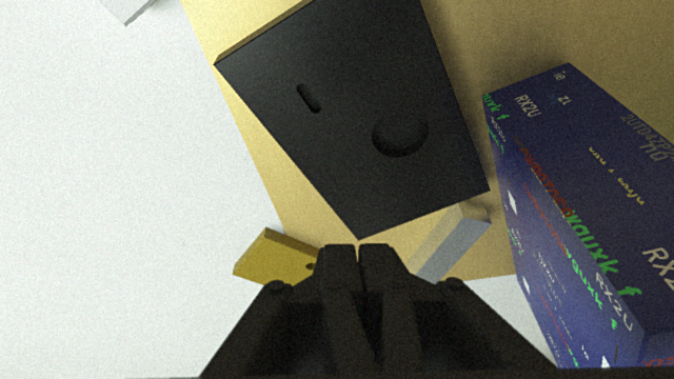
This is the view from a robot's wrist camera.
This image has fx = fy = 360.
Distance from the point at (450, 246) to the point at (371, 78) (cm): 12.5
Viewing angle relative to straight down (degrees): 42
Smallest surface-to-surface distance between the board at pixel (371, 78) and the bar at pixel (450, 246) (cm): 0.8
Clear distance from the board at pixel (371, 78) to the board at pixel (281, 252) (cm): 3.1
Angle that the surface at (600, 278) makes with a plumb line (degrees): 1
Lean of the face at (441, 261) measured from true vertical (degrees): 90
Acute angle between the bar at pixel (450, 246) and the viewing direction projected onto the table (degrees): 21
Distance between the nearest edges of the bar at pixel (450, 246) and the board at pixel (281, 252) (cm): 4.8
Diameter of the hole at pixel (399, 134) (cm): 2.8
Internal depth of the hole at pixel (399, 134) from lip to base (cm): 0.7
